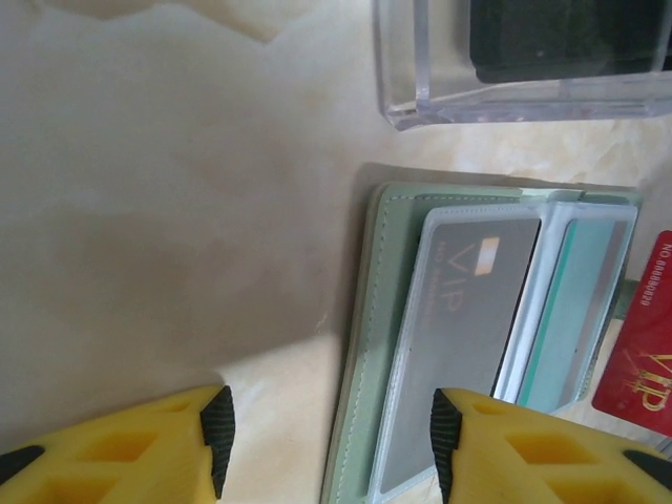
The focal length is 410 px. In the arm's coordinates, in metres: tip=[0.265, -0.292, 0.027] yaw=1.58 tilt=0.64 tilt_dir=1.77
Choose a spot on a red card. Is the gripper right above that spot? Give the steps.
Red card: at (642, 357)
Spot straight below the gripper: (301, 377)
Gap right in the picture ≈ 0.163 m
Gap up in the picture ≈ -0.042 m (measured in the arm's xy plane; from this camera angle, the point appears above the landing spot)
Picture right, in the arm's axes = (cos(yaw), sin(yaw)) = (cos(1.58), sin(1.58)) = (-0.009, 1.000)
Picture up, in the arm's axes = (-sin(yaw), cos(yaw)) = (-1.000, -0.009)
Move = gap right × picture right + gap up × picture up = 0.163 × (-0.009, 1.000) + (-0.042) × (-1.000, -0.009) = (0.041, 0.163) m
Goal = tip + move = (0.265, -0.292) + (0.041, 0.163) = (0.306, -0.129) m
Length of the move = √(0.041² + 0.163²) = 0.168 m
Lined up (within 0.02 m)? 0.168 ≥ 0.02, so no
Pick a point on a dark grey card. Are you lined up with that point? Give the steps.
Dark grey card: at (467, 315)
Spot straight below the gripper: (301, 377)
Gap right in the picture ≈ 0.053 m
Gap up in the picture ≈ 0.005 m
Picture right, in the arm's axes = (cos(yaw), sin(yaw)) = (cos(1.58), sin(1.58)) = (-0.009, 1.000)
Picture up, in the arm's axes = (-sin(yaw), cos(yaw)) = (-1.000, -0.009)
Move = gap right × picture right + gap up × picture up = 0.053 × (-0.009, 1.000) + 0.005 × (-1.000, -0.009) = (-0.005, 0.053) m
Goal = tip + move = (0.265, -0.292) + (-0.005, 0.053) = (0.260, -0.239) m
Length of the move = √((-0.005)² + 0.053²) = 0.053 m
Lined up (within 0.02 m)? 0.053 ≥ 0.02, so no
